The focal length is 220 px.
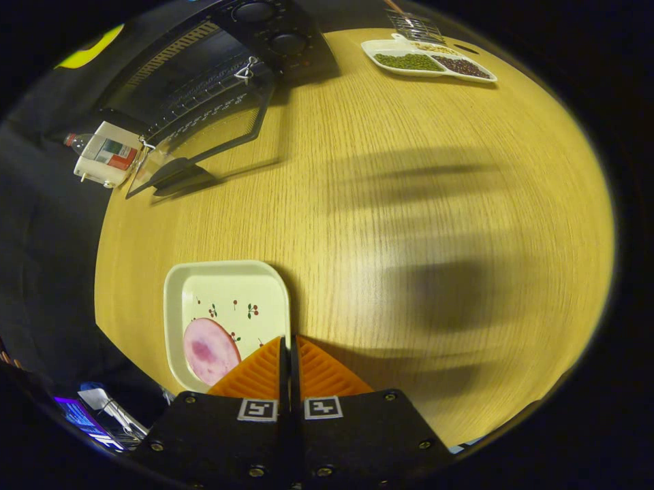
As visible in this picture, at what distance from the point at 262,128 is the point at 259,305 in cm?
19.9

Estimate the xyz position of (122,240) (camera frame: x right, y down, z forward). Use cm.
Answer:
(-37.8, -1.2, 27.7)

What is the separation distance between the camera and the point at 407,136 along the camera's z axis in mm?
142

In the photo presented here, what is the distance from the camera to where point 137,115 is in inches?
7.32

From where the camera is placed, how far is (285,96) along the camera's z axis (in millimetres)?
201

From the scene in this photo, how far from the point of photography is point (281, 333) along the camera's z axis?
13.9 centimetres

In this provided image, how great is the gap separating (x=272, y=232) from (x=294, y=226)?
0.02 meters

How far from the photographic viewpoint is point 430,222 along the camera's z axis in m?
0.13

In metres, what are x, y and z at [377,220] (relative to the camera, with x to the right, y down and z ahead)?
(0.033, -0.018, 0.138)

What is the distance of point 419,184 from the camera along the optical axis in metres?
0.13

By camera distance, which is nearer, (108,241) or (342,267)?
(342,267)

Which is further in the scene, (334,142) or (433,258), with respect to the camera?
(334,142)

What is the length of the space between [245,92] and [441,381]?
0.33m

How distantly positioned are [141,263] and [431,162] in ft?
1.19

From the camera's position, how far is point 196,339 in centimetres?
15.8

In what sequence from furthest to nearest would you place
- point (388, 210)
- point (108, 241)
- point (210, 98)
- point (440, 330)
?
point (108, 241) → point (210, 98) → point (388, 210) → point (440, 330)

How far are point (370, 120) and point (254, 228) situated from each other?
0.475 ft

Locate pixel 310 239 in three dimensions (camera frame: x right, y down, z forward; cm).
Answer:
(-1.1, -0.5, 15.1)

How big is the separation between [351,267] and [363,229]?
1.10 inches

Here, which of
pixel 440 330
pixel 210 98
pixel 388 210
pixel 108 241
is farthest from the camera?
pixel 108 241

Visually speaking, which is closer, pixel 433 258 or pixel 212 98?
pixel 433 258

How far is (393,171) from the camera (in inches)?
5.54

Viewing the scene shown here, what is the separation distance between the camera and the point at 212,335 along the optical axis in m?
0.15
